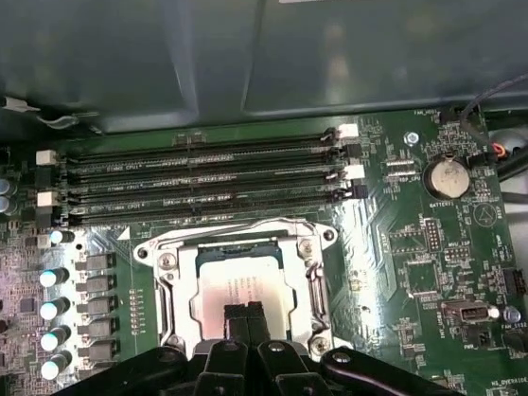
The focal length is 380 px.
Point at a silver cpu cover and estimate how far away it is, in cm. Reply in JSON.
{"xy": [283, 278], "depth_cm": 18.2}
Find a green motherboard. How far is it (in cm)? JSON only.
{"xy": [426, 287], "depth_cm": 18.9}
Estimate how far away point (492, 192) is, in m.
0.198
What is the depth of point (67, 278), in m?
0.186
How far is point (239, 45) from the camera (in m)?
0.123
